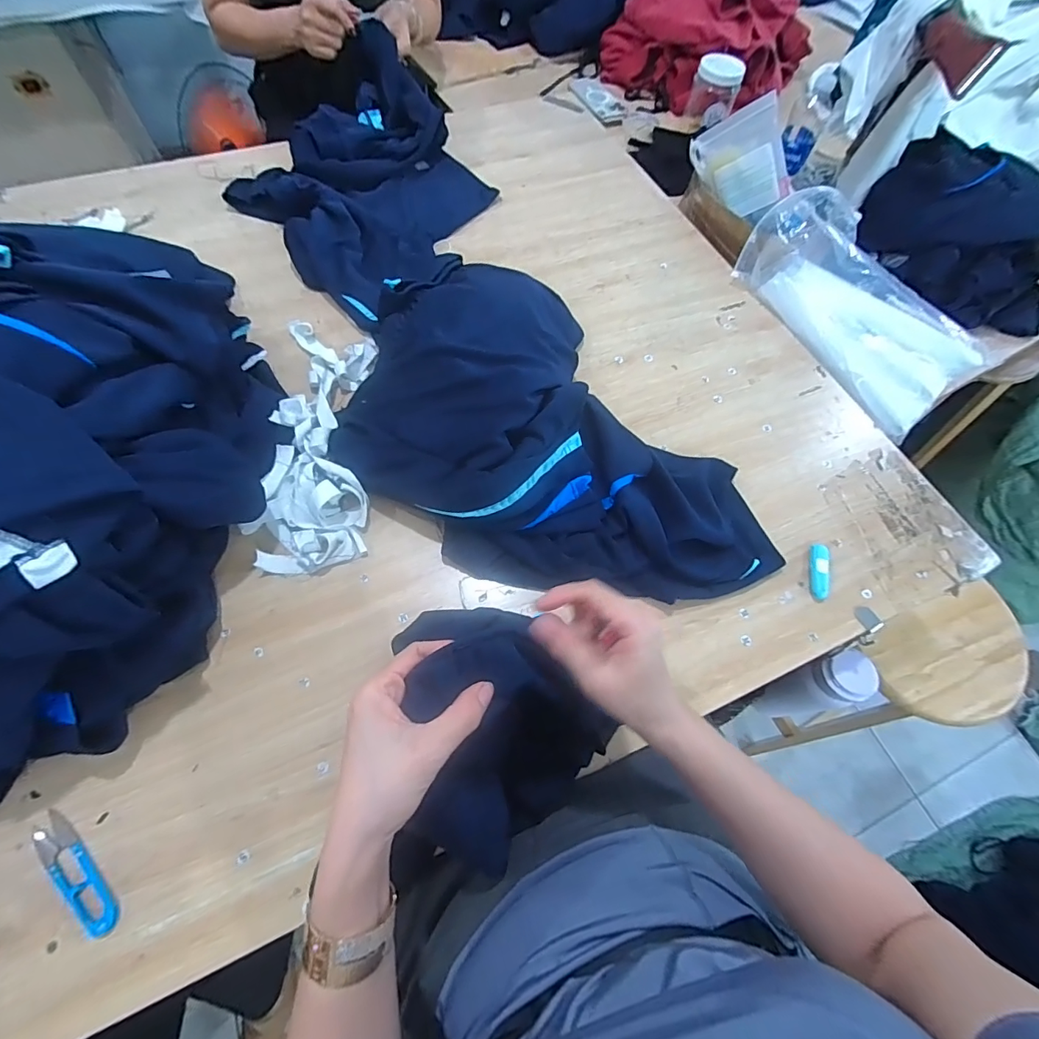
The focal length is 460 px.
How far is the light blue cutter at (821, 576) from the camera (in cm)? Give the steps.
Edge pixels: (820, 543), (819, 601)
Actual size across the line of sight: about 6.9 cm
Size in the image = sqrt((820 - 819)^2 + (601 - 543)^2) = 58 px
Distance = focal length * actual size / size in the image = 460 * 6.9 / 58 = 54.7 cm
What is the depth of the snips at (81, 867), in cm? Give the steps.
Edge pixels: (43, 827), (110, 933)
Actual size across the line of sight: about 11.3 cm
Size in the image = sqrt((110 - 43)^2 + (933 - 827)^2) = 125 px
Distance = focal length * actual size / size in the image = 460 * 11.3 / 125 = 41.6 cm
